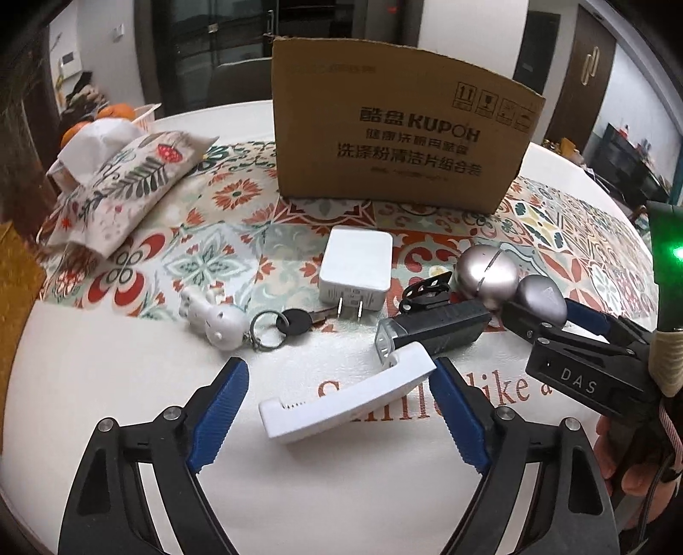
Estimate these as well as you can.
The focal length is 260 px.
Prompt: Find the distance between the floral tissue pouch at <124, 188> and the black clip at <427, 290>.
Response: 28cm

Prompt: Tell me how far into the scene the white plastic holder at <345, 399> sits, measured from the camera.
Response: 10cm

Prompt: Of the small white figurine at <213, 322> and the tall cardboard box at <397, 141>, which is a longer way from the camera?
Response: The tall cardboard box

